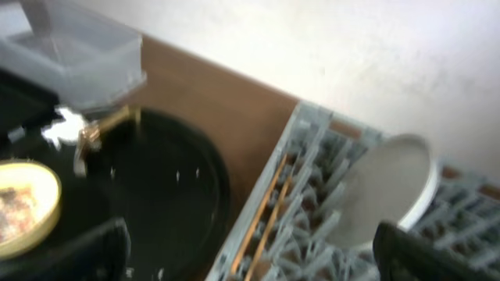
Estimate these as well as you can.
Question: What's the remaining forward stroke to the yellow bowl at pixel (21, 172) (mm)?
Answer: About 225 millimeters.

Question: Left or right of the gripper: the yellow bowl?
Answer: It's left for the yellow bowl.

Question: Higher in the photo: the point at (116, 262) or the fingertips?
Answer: The fingertips are higher in the photo.

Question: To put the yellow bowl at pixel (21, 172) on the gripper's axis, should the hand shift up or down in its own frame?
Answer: The gripper should go down.

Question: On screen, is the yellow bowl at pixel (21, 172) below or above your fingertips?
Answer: The yellow bowl at pixel (21, 172) appears above the fingertips in the shot.

